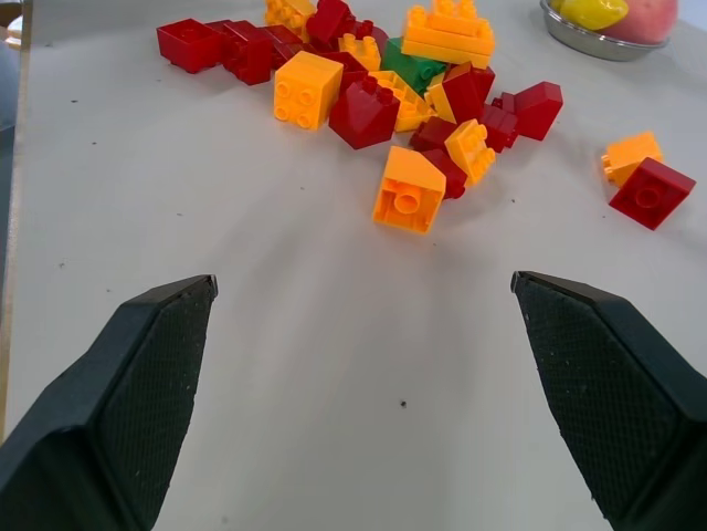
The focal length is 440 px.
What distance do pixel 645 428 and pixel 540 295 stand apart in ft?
0.116

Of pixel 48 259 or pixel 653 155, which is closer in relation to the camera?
pixel 48 259

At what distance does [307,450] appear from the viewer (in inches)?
5.89

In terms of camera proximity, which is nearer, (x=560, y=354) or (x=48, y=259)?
(x=560, y=354)

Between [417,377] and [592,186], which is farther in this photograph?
[592,186]

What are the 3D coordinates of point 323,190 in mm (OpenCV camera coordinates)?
(-13, -40, 243)

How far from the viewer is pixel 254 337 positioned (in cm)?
17.6

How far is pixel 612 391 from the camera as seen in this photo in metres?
0.068

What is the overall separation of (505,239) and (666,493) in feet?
0.620

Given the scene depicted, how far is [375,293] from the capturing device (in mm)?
202

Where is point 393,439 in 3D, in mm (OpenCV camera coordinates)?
(17, 63, 157)

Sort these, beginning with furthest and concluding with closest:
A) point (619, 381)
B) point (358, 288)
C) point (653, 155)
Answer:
point (653, 155) > point (358, 288) > point (619, 381)

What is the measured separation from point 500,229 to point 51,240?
8.80 inches

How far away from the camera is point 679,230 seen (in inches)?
10.59

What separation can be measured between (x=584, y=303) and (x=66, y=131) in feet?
0.879

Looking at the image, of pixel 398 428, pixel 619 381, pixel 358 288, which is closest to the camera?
pixel 619 381

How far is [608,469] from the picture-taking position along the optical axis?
0.069 meters

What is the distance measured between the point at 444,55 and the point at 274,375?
0.252 meters

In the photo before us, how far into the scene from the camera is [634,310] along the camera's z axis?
7.4 cm

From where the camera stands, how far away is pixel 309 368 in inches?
6.74

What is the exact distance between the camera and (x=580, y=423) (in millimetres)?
77

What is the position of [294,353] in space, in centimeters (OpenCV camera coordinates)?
(-2.1, 3.6, 17.5)

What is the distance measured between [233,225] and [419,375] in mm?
113
